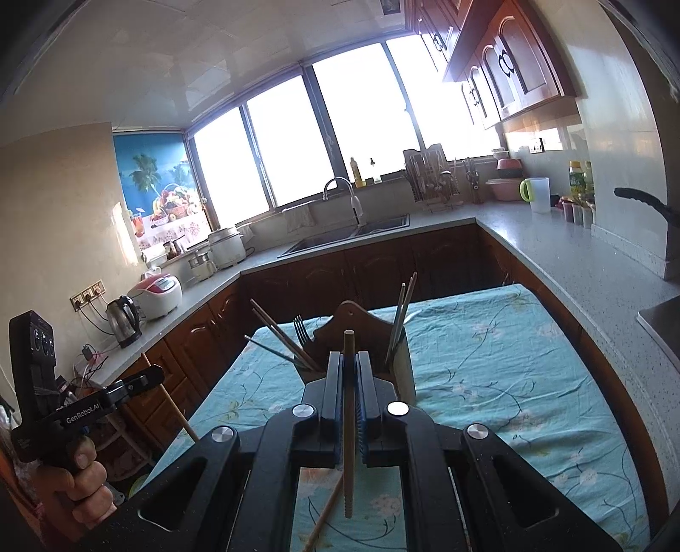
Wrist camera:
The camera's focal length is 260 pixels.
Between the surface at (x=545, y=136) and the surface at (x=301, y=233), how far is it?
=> approx. 1.80 m
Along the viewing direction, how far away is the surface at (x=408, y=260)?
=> approx. 1.32 m
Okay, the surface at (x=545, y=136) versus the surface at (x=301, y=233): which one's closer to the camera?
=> the surface at (x=545, y=136)
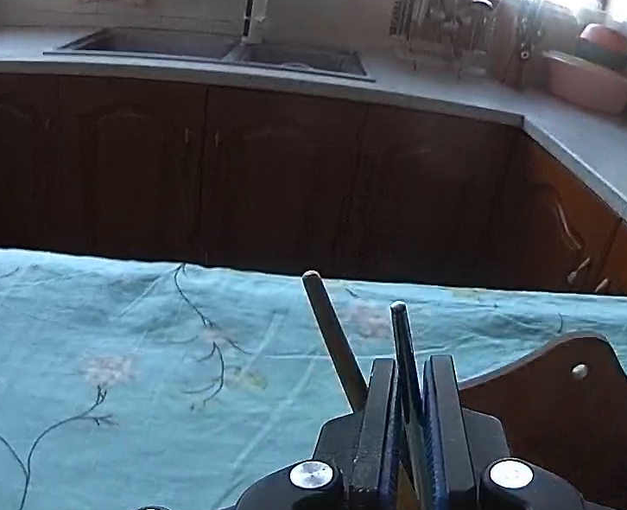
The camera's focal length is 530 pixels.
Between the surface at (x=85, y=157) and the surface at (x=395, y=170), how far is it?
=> approx. 0.73 m
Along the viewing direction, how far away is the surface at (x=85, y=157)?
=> approx. 1.17 m
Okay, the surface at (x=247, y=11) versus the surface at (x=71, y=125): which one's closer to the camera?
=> the surface at (x=71, y=125)
